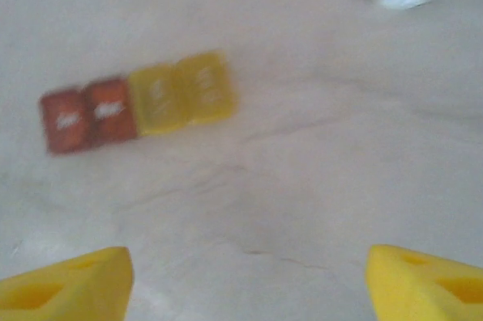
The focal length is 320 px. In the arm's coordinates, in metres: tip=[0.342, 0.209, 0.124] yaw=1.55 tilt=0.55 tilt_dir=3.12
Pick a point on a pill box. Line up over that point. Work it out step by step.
Pill box: pixel (139, 111)
Going straight down, the gripper lands at: (249, 213)
Error right in the image ≈ -0.064 m
Error up in the image ≈ 0.064 m
Image right, in the arm's axes = (cos(yaw), sin(yaw)) = (cos(1.55), sin(1.55)) = (0.021, 1.000)
Image up, in the arm's axes = (-sin(yaw), cos(yaw)) = (-1.000, 0.021)
Move = error right × image right + error up × image up = -0.064 × (0.021, 1.000) + 0.064 × (-1.000, 0.021) = (-0.065, -0.063) m
New position = tip + move = (0.342, 0.209) + (-0.065, -0.063) = (0.277, 0.146) m
Length of the move = √((-0.065)² + (-0.063)²) = 0.091 m
Lined up before moving (within 0.02 m)? 0.091 ≥ 0.02, so no
